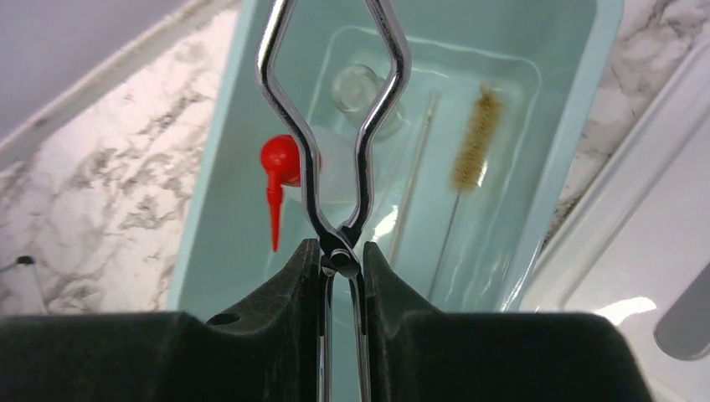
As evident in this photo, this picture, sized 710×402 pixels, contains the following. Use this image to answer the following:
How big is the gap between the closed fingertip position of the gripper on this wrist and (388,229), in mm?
205

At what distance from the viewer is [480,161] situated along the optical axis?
1.046 feet

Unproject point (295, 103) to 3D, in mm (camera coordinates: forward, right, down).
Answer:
(305, -52, -84)

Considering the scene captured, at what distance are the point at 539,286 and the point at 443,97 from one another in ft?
0.611

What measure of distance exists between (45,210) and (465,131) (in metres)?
0.564

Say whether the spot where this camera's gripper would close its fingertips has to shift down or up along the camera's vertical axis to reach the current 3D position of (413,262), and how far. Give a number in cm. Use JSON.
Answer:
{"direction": "down", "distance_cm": 3.7}

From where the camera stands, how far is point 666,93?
0.277 m

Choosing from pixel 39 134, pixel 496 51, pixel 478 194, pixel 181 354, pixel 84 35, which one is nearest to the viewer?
pixel 181 354

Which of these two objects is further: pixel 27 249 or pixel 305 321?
pixel 27 249

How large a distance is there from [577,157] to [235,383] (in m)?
0.334

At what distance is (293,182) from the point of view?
0.761 ft

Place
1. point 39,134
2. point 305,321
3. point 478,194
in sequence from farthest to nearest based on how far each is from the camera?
point 39,134 > point 478,194 > point 305,321

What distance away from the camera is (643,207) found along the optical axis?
277 mm

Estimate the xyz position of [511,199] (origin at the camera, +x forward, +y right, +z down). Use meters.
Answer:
(0.291, 0.124, -0.003)

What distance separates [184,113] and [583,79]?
0.405m

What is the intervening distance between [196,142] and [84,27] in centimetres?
17.7

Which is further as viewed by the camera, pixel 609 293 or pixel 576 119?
pixel 609 293

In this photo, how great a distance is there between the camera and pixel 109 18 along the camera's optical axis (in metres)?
0.406

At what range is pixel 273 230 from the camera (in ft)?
0.782

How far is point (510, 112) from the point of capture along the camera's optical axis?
0.303 meters

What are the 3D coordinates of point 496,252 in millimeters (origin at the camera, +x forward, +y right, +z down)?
(322, 123, 44)

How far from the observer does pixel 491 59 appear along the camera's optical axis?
290 millimetres

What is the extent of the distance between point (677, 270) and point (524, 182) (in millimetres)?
134

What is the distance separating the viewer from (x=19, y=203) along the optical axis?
0.515 metres

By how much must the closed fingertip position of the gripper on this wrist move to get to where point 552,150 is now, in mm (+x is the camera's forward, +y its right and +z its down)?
(33, 104, -46)

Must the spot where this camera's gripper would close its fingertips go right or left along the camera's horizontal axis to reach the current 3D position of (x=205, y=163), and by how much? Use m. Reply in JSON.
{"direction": "left", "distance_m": 0.097}

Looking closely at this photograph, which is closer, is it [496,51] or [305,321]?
[305,321]
